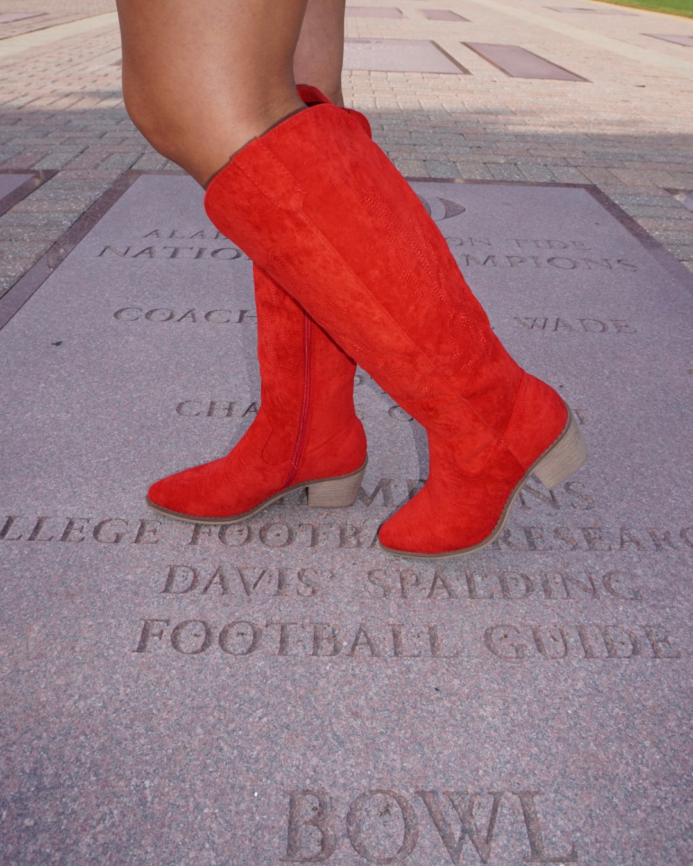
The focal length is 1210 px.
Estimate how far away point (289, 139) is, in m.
1.032
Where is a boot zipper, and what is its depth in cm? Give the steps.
Pixel: (305, 400)
Edge pixels: (287, 485), (308, 317)
Size in the image = sqrt((308 - 287)^2 + (485 - 317)^2) = 169 px
True size: about 18.5 cm
Depth = focal length * true size / size in the image = 1210 * 18.5 / 169 = 132.5 cm
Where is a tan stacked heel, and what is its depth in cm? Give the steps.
Pixel: (562, 457)
Edge pixels: (544, 486), (579, 427)
Size in the image = sqrt((579 - 544)^2 + (486 - 427)^2) = 69 px
True size: about 7.4 cm
Depth = focal length * true size / size in the image = 1210 * 7.4 / 69 = 129.8 cm
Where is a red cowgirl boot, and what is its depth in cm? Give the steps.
Pixel: (396, 319)
Edge pixels: (271, 131), (514, 495)
Size in the image = sqrt((514 - 271)^2 + (495 - 131)^2) = 438 px
True size: about 40.9 cm
Depth = focal length * true size / size in the image = 1210 * 40.9 / 438 = 113.0 cm
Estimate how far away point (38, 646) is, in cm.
124.1
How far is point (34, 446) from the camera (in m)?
1.552
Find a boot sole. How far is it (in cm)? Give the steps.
Pixel: (316, 498)
Edge pixels: (153, 510), (359, 486)
Size in the image = sqrt((359 - 153)^2 + (510 - 486)^2) = 207 px
True size: about 24.8 cm
Depth = focal length * true size / size in the image = 1210 * 24.8 / 207 = 145.0 cm
